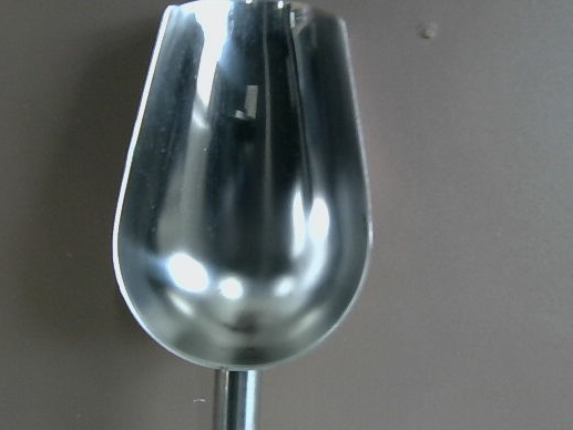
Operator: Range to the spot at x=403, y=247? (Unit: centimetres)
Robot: Roughly 22.6 centimetres
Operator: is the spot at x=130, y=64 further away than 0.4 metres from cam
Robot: No
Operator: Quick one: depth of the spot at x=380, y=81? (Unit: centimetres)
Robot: Roughly 21.4 centimetres
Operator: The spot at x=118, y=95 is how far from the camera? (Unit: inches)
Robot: Roughly 8.3 inches
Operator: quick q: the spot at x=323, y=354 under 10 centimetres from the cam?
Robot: No
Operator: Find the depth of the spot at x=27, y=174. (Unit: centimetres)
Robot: Roughly 21.5 centimetres
